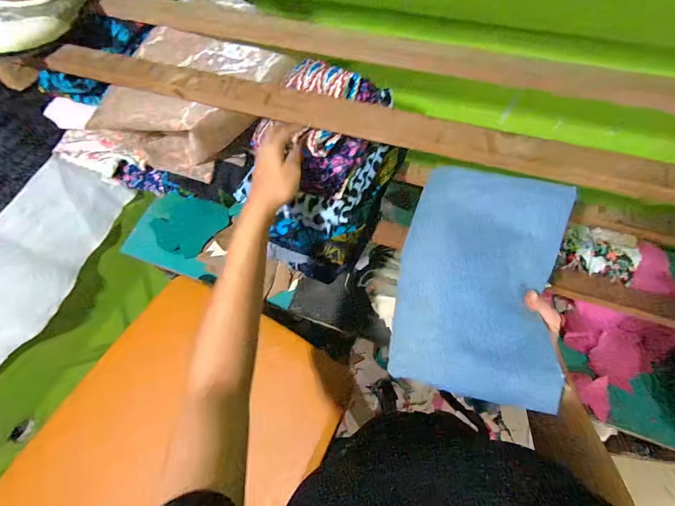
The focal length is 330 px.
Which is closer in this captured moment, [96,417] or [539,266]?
[539,266]

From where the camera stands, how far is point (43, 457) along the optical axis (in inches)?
27.62

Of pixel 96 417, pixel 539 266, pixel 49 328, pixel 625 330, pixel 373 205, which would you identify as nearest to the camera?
pixel 539 266

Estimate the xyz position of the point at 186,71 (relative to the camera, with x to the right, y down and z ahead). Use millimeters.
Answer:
(-203, -245, 445)

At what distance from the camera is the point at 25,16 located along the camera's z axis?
45.2 cm

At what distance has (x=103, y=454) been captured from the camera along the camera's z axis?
2.584 ft

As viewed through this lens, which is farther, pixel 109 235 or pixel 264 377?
pixel 109 235

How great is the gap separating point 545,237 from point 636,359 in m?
0.557

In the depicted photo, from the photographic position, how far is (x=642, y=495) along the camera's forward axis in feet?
3.620

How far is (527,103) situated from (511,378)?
59.7 cm

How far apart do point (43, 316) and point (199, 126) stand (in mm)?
748

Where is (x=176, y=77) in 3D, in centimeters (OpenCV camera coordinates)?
(-21.6, -23.6, 44.4)

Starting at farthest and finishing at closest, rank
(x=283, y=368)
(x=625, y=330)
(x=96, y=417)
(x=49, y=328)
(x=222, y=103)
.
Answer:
1. (x=49, y=328)
2. (x=96, y=417)
3. (x=625, y=330)
4. (x=283, y=368)
5. (x=222, y=103)

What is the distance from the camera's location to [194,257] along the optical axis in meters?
0.881

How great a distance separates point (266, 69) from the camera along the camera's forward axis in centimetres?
56.2

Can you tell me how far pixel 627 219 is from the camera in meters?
0.574

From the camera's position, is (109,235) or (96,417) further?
(109,235)

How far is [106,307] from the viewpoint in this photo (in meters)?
1.054

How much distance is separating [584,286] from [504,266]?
0.502m

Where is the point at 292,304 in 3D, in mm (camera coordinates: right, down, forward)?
(-108, 123, 790)

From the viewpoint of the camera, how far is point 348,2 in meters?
0.707

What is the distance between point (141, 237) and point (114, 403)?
43.8cm

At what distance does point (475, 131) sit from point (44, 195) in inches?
36.02
